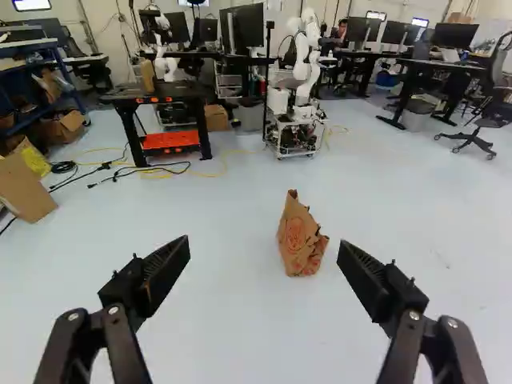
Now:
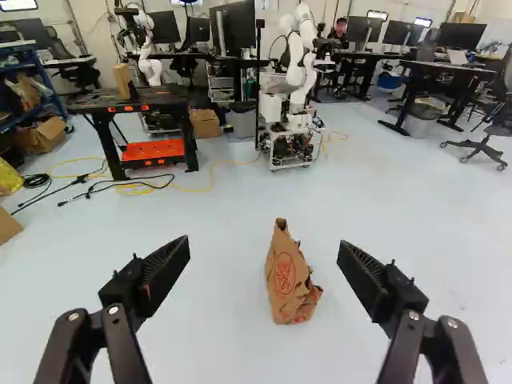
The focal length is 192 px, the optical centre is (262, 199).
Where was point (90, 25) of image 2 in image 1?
[102, 25]
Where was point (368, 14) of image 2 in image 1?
[367, 15]
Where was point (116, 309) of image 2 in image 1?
on the gripper
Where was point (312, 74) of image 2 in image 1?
[316, 69]
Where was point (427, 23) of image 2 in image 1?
[424, 23]
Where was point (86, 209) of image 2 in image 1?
[112, 191]
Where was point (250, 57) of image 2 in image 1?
[258, 55]
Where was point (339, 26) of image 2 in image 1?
[342, 26]
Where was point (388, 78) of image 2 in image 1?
[386, 76]
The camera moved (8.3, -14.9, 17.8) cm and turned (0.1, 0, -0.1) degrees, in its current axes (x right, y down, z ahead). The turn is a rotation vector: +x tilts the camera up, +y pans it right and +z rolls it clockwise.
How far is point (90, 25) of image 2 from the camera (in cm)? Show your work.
Same point in image 1: (102, 25)
Lens distortion: too large to triangulate
Estimated depth ≈ 344.4 cm
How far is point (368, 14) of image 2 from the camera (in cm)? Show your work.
Same point in image 1: (367, 15)
Lens distortion: small
With the camera's turn undone = (367, 15) rotated by (-0.1, 0, 0.1) degrees = (367, 16)
Parallax in y = 16 - 14 = 2 px, too small to triangulate
Estimated depth ≈ 425.4 cm
